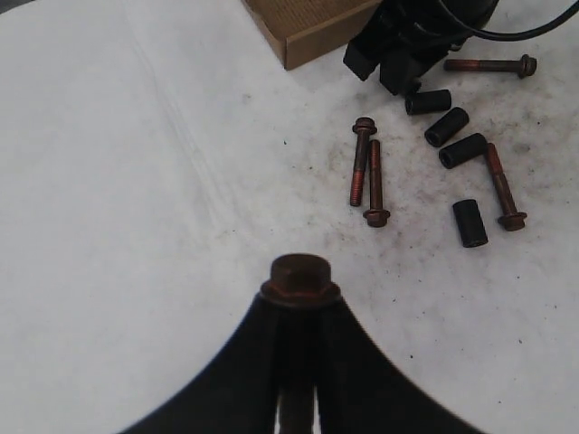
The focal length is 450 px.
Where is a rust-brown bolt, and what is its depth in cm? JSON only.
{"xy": [511, 221], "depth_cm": 33.0}
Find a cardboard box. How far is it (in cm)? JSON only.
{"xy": [302, 31], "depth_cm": 36.4}
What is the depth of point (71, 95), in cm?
39.3
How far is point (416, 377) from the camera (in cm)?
31.0
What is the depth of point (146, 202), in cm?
35.7
